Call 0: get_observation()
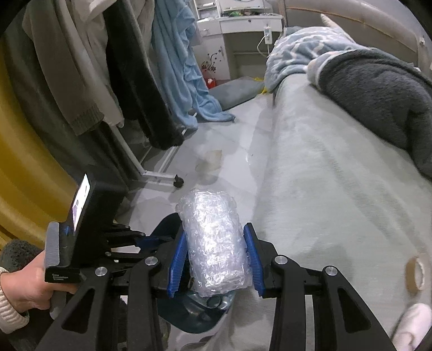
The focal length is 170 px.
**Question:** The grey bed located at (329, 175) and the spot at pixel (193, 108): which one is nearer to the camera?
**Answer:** The closer one is the grey bed located at (329, 175).

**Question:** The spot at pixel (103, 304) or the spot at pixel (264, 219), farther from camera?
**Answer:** The spot at pixel (264, 219) lies farther out.

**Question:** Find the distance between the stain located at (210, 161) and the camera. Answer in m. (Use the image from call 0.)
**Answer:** Maybe 0.871 metres.

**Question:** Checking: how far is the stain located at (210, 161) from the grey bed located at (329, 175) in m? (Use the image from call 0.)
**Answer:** roughly 0.707 metres

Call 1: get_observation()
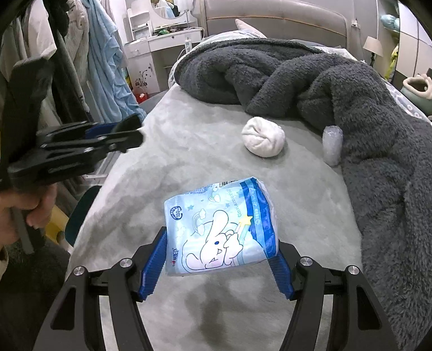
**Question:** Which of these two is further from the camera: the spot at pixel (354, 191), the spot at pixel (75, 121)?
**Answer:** The spot at pixel (75, 121) lies farther out.

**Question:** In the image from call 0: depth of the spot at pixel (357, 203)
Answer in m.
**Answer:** Close to 0.152 metres.

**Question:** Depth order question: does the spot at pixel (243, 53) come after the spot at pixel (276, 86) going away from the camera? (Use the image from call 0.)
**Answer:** Yep

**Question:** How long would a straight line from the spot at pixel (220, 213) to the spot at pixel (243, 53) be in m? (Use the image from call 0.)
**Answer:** approx 1.719 metres

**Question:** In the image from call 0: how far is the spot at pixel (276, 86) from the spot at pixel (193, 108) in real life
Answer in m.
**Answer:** 0.631 metres

